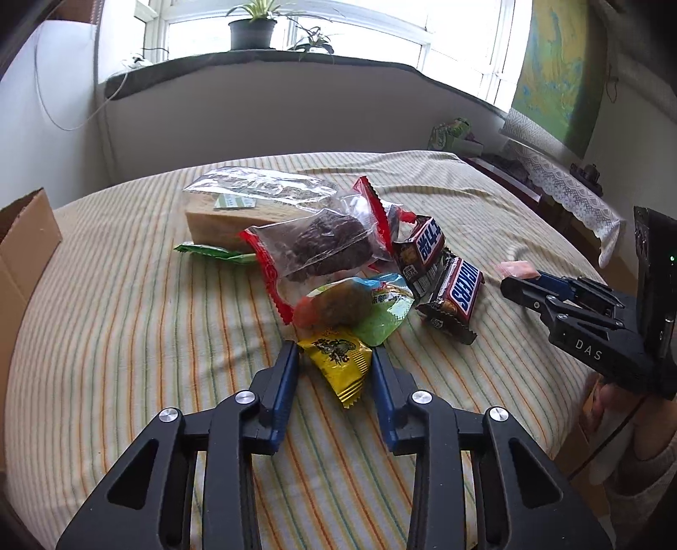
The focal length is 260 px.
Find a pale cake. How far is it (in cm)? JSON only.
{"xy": [237, 211], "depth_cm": 15.8}
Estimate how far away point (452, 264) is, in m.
0.162
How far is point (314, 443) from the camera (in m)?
0.094
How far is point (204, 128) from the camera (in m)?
0.541
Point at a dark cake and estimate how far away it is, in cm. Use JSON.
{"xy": [321, 245], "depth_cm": 12.8}
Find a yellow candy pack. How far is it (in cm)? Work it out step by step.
Position in the image: (340, 360)
Endpoints: (322, 375), (365, 344)
Apparent size = √((365 - 322)² + (375 - 344)²) = 53 px
Actual size ≈ 2.3 cm
Depth = focal length · actual size / apparent size = 260 · 2.3 / 53 = 11.3 cm
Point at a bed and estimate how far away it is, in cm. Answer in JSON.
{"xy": [126, 296], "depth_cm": 13.0}
